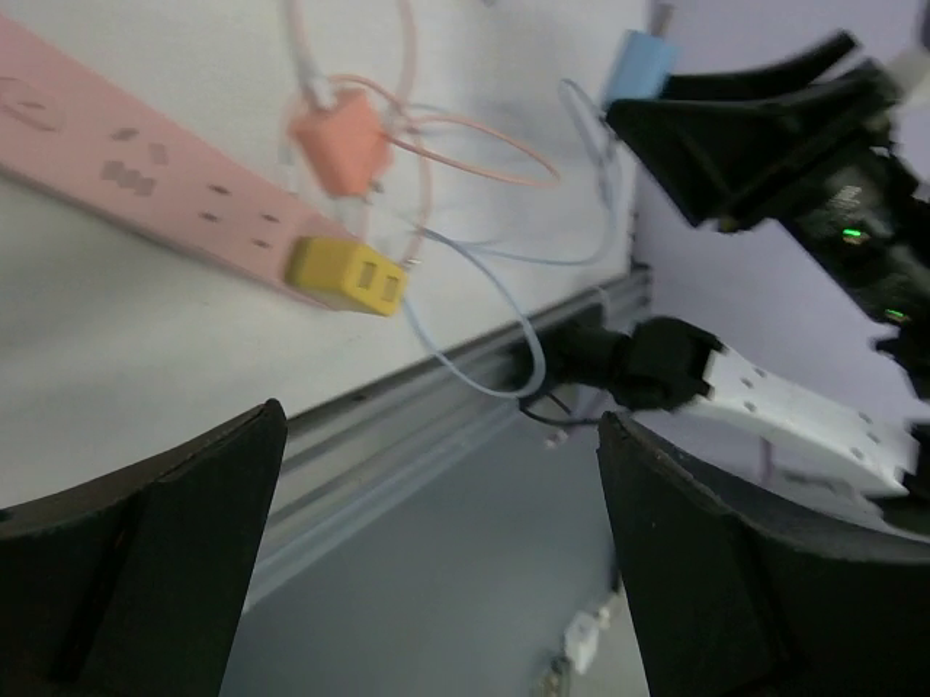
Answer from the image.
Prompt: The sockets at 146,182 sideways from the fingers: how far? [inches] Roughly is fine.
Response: 5 in left to line up with the sockets at 146,182.

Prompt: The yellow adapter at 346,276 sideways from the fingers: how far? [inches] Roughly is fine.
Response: 2 in left to line up with the yellow adapter at 346,276.

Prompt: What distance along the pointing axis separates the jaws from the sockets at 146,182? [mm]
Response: 106 mm ahead.

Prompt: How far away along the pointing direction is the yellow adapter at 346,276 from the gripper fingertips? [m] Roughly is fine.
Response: I'd say 0.11 m.

